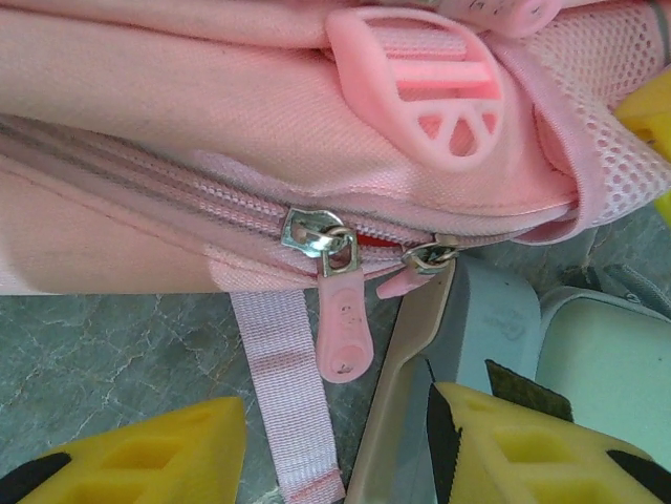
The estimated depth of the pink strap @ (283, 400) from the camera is 17.4 centimeters.
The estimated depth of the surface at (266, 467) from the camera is 17.2 centimeters.
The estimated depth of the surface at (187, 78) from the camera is 6.8 centimeters.
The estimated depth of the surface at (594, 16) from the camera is 10.0 centimeters.
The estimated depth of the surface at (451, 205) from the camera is 8.7 centimeters.
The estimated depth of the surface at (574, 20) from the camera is 9.9 centimeters.
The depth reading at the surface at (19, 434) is 15.2 centimeters.
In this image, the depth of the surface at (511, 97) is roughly 9.2 centimeters.
